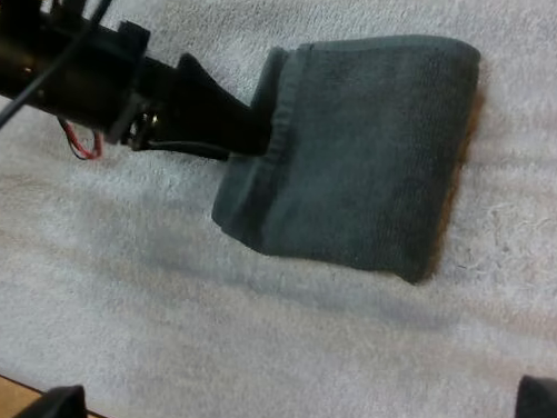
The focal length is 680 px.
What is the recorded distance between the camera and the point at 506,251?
390 mm

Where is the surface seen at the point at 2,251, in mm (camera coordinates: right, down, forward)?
(-232, 36, 566)

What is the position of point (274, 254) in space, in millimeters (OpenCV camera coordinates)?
(-3, 30, 443)

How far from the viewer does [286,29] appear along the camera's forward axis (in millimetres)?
502

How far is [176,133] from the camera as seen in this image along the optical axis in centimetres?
40.6

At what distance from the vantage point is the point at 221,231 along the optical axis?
0.479 m

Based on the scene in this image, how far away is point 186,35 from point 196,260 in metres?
0.186

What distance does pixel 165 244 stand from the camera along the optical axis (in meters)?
0.496

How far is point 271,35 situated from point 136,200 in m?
0.161

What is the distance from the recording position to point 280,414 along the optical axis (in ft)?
1.381

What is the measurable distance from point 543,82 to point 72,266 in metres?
0.359

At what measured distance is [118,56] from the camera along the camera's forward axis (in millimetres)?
367

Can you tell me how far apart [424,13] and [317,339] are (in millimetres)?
224

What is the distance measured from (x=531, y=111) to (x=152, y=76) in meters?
0.221

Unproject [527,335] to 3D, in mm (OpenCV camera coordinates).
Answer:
(136, 69, 373)

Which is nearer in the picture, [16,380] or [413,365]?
[413,365]

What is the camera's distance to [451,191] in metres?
0.415

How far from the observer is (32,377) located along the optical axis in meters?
0.514

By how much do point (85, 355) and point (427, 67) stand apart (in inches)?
12.39

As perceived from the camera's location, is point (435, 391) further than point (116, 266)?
No
